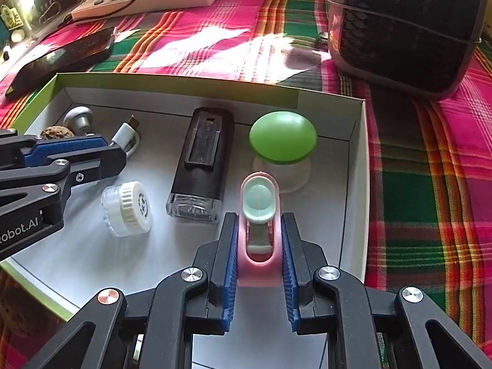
- If the black phone were pushed directly toward the centre of the photo, which way would it move in the image, right or left?
= right
- Would turning the camera left swing it toward or away from the black phone?
= toward
